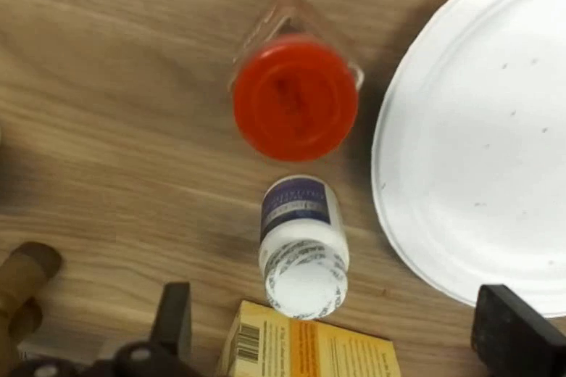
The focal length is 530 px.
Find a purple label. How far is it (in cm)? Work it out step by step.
Position in the image: (295, 201)
Edges: (261, 213), (325, 197)
Size in the image = √((325 - 261)² + (213 - 197)²) = 66 px
Real size ≈ 3.6 cm
Distance from the camera = focal length · real size / size in the image = 530 · 3.6 / 66 = 28.9 cm
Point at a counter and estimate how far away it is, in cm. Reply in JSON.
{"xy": [116, 161], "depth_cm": 32.2}
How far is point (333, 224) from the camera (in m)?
0.27
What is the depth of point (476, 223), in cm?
32.1
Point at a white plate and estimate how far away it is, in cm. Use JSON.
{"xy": [543, 146], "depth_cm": 29.5}
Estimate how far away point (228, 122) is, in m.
0.30
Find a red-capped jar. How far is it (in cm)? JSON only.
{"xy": [295, 92], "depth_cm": 18.2}
